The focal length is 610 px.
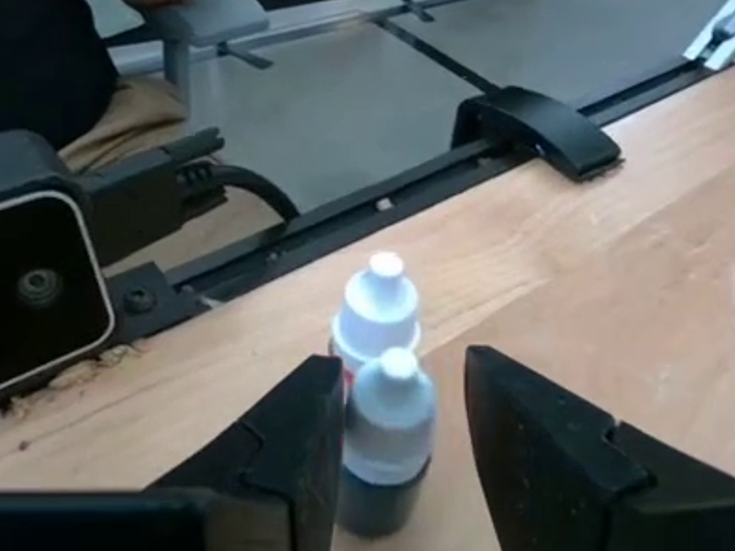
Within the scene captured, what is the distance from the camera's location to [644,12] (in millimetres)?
2459

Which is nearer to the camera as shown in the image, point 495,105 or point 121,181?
point 121,181

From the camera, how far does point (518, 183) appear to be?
213 millimetres

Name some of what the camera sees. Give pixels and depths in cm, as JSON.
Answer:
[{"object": "dark-bodied bottle", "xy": [386, 468], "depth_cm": 10.8}]

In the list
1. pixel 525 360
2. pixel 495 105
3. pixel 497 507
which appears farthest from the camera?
pixel 495 105

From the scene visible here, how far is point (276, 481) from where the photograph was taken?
2.37 inches

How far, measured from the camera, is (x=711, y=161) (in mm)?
234

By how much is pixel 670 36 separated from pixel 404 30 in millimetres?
1035

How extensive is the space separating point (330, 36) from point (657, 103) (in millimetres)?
1981

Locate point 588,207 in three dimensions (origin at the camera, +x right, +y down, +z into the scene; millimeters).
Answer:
(75, -23, 207)

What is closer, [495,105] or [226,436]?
[226,436]

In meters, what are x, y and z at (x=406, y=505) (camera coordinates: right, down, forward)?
(0.007, 0.045, 0.120)

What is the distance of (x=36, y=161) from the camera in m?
0.114

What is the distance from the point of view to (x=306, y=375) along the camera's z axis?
0.299ft

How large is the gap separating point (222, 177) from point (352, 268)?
0.045 meters

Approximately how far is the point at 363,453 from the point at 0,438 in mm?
83

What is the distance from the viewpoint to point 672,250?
19.5 centimetres

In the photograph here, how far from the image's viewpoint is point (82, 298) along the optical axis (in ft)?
0.420
